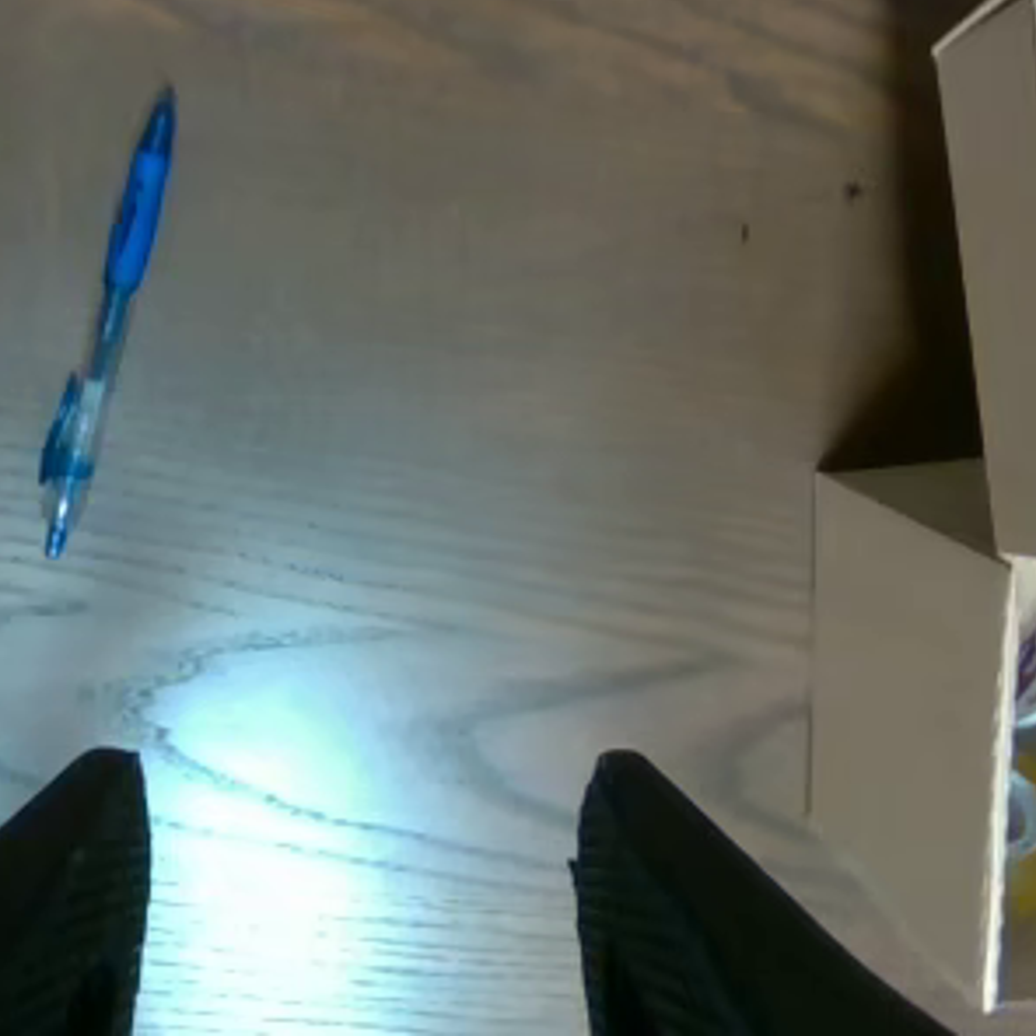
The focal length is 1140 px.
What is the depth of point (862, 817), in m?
0.369
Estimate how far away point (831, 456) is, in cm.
38.5
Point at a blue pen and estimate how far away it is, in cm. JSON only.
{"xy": [71, 446], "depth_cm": 35.2}
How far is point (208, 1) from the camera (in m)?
0.335
